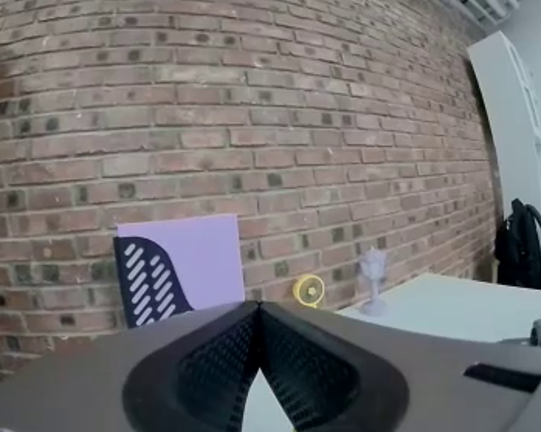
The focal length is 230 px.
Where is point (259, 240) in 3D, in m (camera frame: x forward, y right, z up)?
(0.604, -0.028, -0.064)

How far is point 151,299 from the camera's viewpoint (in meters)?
0.430

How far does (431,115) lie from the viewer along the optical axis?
903mm

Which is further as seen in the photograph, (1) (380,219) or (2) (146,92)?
(1) (380,219)

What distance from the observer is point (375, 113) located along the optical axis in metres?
0.758

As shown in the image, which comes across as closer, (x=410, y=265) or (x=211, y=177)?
(x=211, y=177)

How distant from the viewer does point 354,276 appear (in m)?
0.721

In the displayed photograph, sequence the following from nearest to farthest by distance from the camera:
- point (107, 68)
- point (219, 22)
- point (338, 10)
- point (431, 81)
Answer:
point (107, 68) → point (219, 22) → point (338, 10) → point (431, 81)

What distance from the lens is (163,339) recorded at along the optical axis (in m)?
0.068

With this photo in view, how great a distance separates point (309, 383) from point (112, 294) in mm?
569

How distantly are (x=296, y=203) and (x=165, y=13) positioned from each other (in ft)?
2.215

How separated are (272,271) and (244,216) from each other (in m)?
0.167

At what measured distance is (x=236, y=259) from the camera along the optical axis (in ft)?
1.650

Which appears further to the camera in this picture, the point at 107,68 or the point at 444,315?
the point at 444,315

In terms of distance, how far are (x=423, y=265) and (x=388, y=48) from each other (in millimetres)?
939

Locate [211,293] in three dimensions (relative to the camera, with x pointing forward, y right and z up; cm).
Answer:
(47.8, -12.2, -16.4)

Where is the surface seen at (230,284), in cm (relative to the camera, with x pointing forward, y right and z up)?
(49.6, -8.6, -14.8)

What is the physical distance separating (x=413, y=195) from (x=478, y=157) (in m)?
0.766

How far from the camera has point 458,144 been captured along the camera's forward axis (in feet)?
3.259

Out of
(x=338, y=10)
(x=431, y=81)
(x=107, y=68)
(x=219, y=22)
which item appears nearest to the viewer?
(x=107, y=68)

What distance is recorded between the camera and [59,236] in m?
0.429

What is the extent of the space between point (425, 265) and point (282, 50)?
971 millimetres

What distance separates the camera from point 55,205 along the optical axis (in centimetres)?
42.2
